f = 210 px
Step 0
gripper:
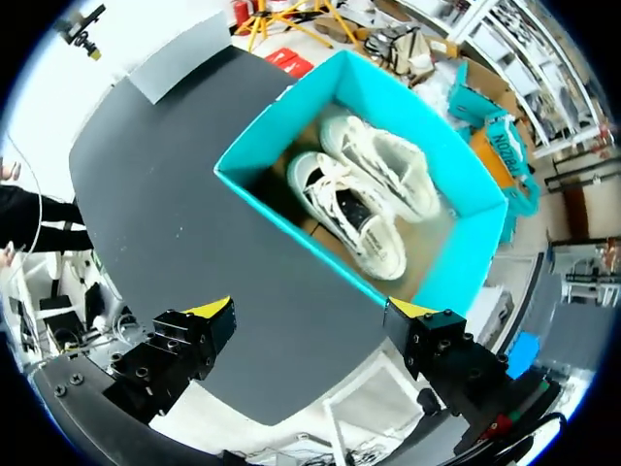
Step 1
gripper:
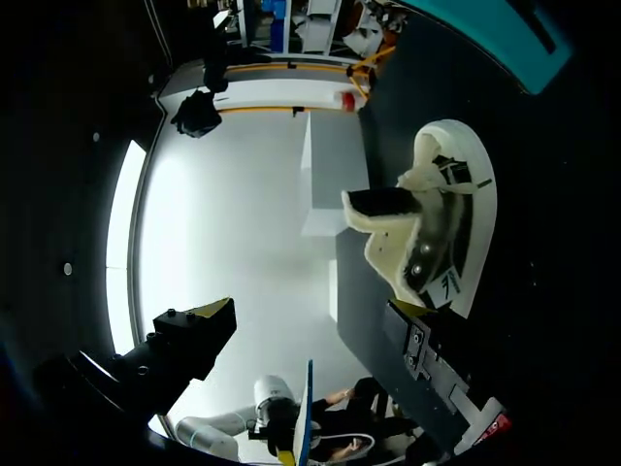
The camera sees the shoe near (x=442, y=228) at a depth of 0.147 m.
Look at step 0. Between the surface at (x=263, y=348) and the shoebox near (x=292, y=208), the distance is 0.277 m.
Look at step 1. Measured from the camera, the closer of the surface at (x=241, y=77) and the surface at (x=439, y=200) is the surface at (x=439, y=200).
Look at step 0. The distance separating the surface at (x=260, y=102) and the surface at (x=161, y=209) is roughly 0.313 m.
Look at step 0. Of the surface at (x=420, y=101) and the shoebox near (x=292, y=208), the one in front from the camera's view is the surface at (x=420, y=101).
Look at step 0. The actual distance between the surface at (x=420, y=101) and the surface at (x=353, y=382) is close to 1.524 m.
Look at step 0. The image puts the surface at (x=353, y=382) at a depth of 1.114 m.
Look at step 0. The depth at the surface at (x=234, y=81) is 0.375 m.
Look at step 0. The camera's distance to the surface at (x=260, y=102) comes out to 0.377 m.
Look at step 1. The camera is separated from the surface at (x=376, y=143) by 0.414 m.
